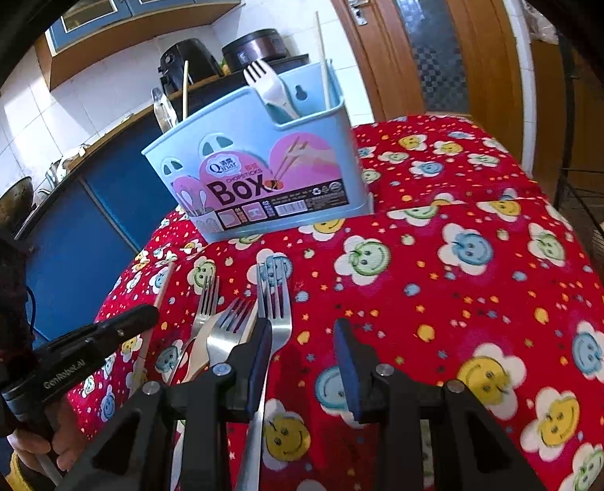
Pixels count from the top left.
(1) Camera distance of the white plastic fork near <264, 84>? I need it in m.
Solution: 0.180
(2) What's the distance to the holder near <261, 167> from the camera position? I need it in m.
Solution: 0.178
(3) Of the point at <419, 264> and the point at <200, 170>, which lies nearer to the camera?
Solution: point at <419, 264>
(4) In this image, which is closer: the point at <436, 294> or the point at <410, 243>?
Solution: point at <436, 294>
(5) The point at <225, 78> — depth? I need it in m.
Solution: 0.713
